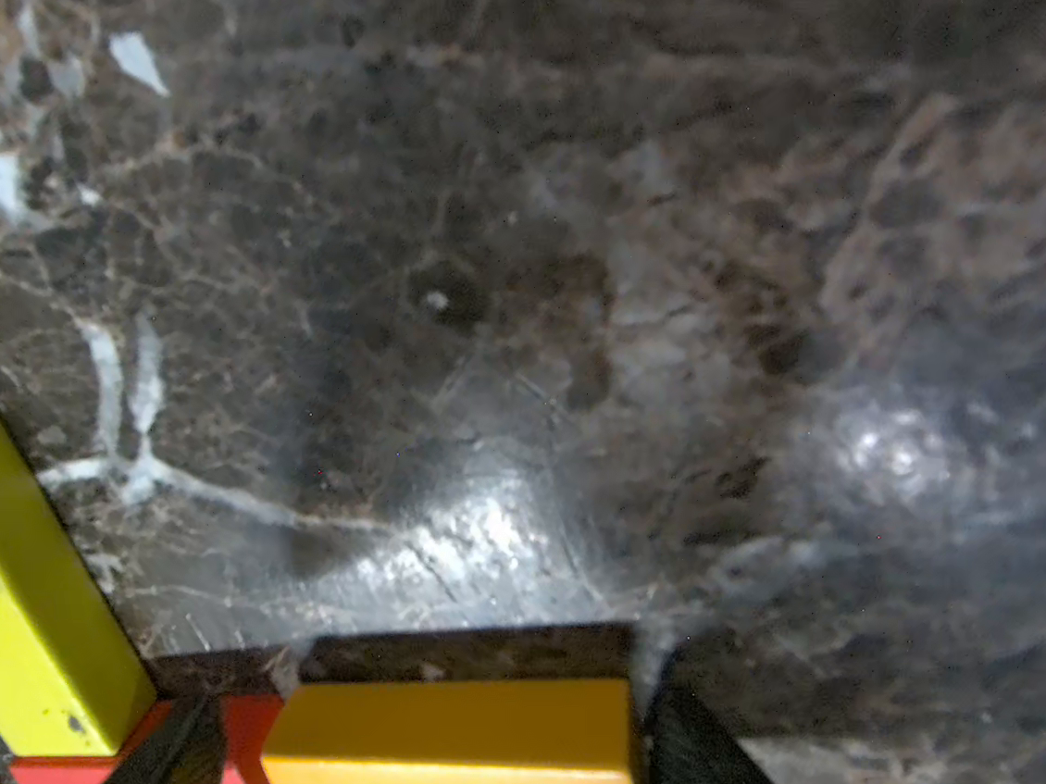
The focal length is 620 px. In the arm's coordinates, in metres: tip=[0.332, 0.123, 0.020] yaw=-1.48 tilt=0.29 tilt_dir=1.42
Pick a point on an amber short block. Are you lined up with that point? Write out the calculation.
Amber short block: at (454, 773)
Spot straight below the gripper: (434, 713)
Offset right in the picture ≈ 0.005 m
Offset up in the picture ≈ -0.003 m
Picture right, in the arm's axes = (cos(yaw), sin(yaw)) = (cos(-1.48), sin(-1.48)) = (0.091, -0.996)
Picture up, in the arm's axes = (-sin(yaw), cos(yaw)) = (0.996, 0.091)
Move = offset right · picture right + offset up · picture up = 0.005 · (0.091, -0.996) + (-0.003) · (0.996, 0.091) = (-0.003, -0.005) m
Goal = tip + move = (0.332, 0.123) + (-0.003, -0.005) = (0.329, 0.118) m
Distance to move = √((-0.003)² + (-0.005)²) = 0.006 m
Lined up (within 0.02 m)? 0.006 < 0.02, so yes
